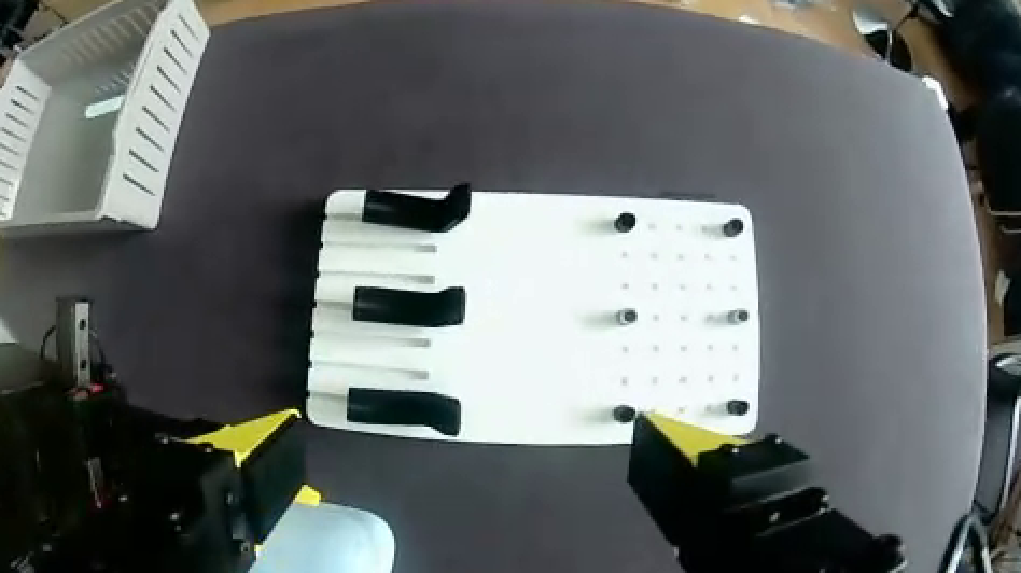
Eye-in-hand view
What's the distance to the board near (x=530, y=324) from the camera position?
275 mm
How much is the distance from the board near (x=530, y=324) to the case near (x=330, y=563)?
201 mm
Wider than 70 mm? I mean the board near (x=530, y=324). (Y/N)
Y
